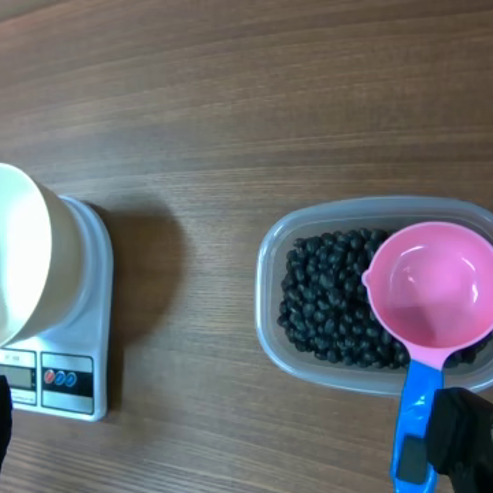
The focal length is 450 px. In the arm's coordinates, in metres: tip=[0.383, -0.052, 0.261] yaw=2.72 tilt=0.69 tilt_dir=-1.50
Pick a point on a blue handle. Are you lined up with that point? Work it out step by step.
Blue handle: at (415, 415)
Going straight down, the gripper lands at: (347, 348)
Error right in the picture ≈ 0.040 m
Error up in the picture ≈ -0.035 m
Picture right, in the arm's axes = (cos(yaw), sin(yaw)) = (cos(2.72), sin(2.72)) = (-0.912, 0.409)
Picture up, in the arm's axes = (-sin(yaw), cos(yaw)) = (-0.409, -0.912)
Move = error right × picture right + error up × picture up = 0.040 × (-0.912, 0.409) + (-0.035) × (-0.409, -0.912) = (-0.022, 0.048) m
Target = tip + move = (0.383, -0.052) + (-0.022, 0.048) = (0.361, -0.004) m
Length of the move = √((-0.022)² + 0.048²) = 0.053 m
Lined up (within 0.02 m)? 0.053 ≥ 0.02, so no
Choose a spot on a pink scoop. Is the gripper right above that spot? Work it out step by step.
Pink scoop: at (437, 275)
Going straight down, the gripper lands at: (347, 348)
Error right in the picture ≈ 0.056 m
Error up in the picture ≈ 0.045 m
Picture right, in the arm's axes = (cos(yaw), sin(yaw)) = (cos(2.72), sin(2.72)) = (-0.912, 0.409)
Picture up, in the arm's axes = (-sin(yaw), cos(yaw)) = (-0.409, -0.912)
Move = error right × picture right + error up × picture up = 0.056 × (-0.912, 0.409) + 0.045 × (-0.409, -0.912) = (-0.069, -0.018) m
Target = tip + move = (0.383, -0.052) + (-0.069, -0.018) = (0.314, -0.070) m
Length of the move = √((-0.069)² + (-0.018)²) = 0.071 m
Lined up (within 0.02 m)? 0.071 ≥ 0.02, so no
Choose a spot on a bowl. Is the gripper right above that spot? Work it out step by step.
Bowl: at (375, 212)
Going straight down, the gripper lands at: (347, 348)
Error right in the picture ≈ 0.022 m
Error up in the picture ≈ 0.087 m
Picture right, in the arm's axes = (cos(yaw), sin(yaw)) = (cos(2.72), sin(2.72)) = (-0.912, 0.409)
Picture up, in the arm's axes = (-sin(yaw), cos(yaw)) = (-0.409, -0.912)
Move = error right × picture right + error up × picture up = 0.022 × (-0.912, 0.409) + 0.087 × (-0.409, -0.912) = (-0.056, -0.070) m
Target = tip + move = (0.383, -0.052) + (-0.056, -0.070) = (0.327, -0.122) m
Length of the move = √((-0.056)² + (-0.070)²) = 0.090 m
Lined up (within 0.02 m)? 0.090 ≥ 0.02, so no
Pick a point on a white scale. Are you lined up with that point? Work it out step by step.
White scale: at (49, 364)
Going straight down, the gripper lands at: (347, 348)
Error right in the picture ≈ -0.291 m
Error up in the picture ≈ -0.028 m
Picture right, in the arm's axes = (cos(yaw), sin(yaw)) = (cos(2.72), sin(2.72)) = (-0.912, 0.409)
Picture up, in the arm's axes = (-sin(yaw), cos(yaw)) = (-0.409, -0.912)
Move = error right × picture right + error up × picture up = -0.291 × (-0.912, 0.409) + (-0.028) × (-0.409, -0.912) = (0.277, -0.093) m
Target = tip + move = (0.383, -0.052) + (0.277, -0.093) = (0.660, -0.145) m
Length of the move = √(0.277² + (-0.093)²) = 0.292 m
Lined up (within 0.02 m)? 0.292 ≥ 0.02, so no
